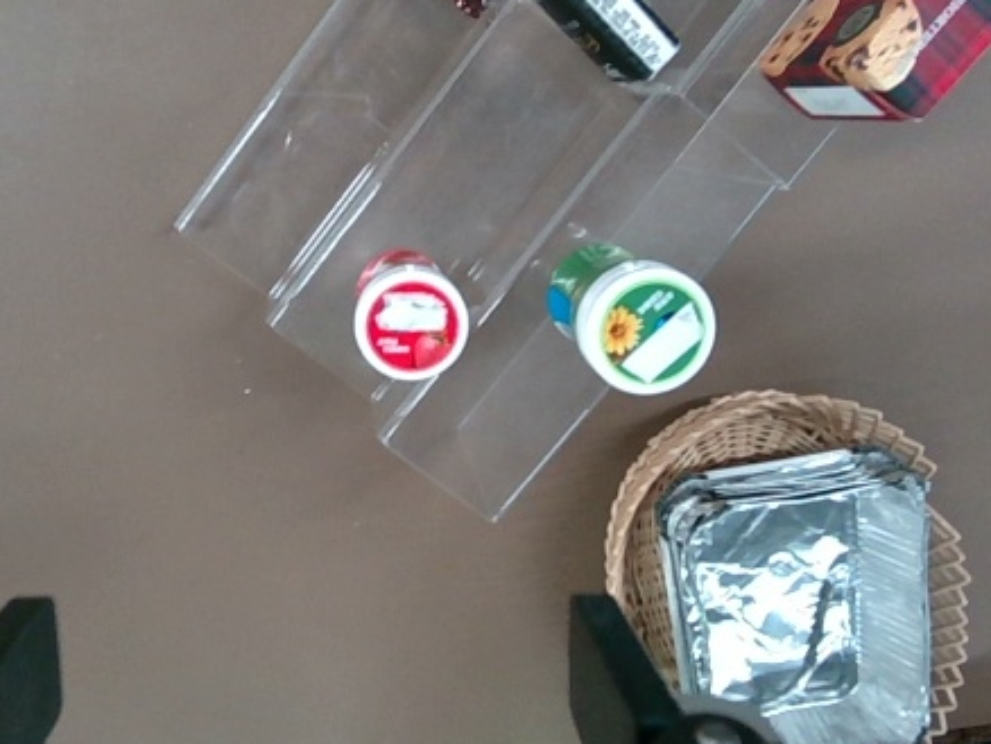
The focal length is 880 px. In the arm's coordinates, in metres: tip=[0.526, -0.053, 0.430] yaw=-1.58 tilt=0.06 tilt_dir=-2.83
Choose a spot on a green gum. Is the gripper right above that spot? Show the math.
Green gum: pixel (632, 317)
Spot straight below the gripper: (348, 262)
Error right in the picture ≈ 0.119 m
Error up in the picture ≈ 0.007 m (measured in the arm's xy plane; from this camera angle, the point appears below the landing spot)
Picture right, in the arm's axes = (cos(yaw), sin(yaw)) = (cos(-1.58), sin(-1.58)) = (-0.009, -1.000)
Picture up, in the arm's axes = (-sin(yaw), cos(yaw)) = (1.000, -0.009)
Move = error right × picture right + error up × picture up = 0.119 × (-0.009, -1.000) + 0.007 × (1.000, -0.009) = (0.006, -0.119) m
Target = tip + move = (0.526, -0.053) + (0.006, -0.119) = (0.532, -0.172) m
Length of the move = √(0.006² + (-0.119)²) = 0.119 m
Lined up (within 0.02 m)? 0.119 ≥ 0.02, so no
